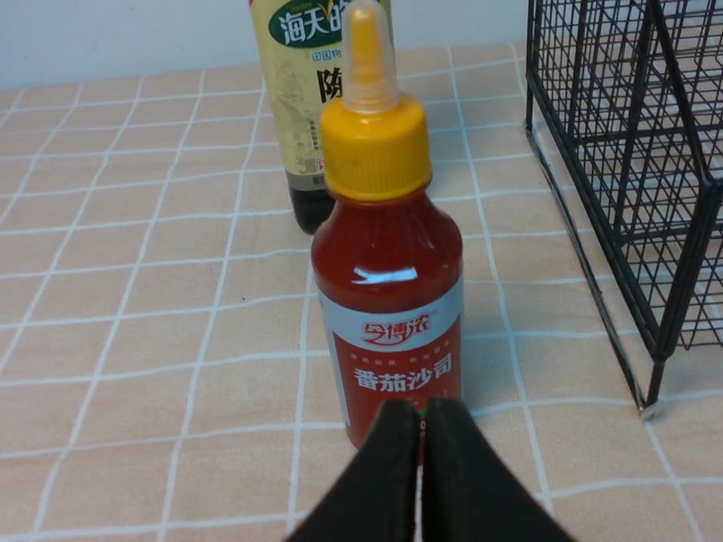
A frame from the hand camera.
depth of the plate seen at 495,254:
not found
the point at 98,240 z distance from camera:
402 mm
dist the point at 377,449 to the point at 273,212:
323 mm
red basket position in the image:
no red basket in view
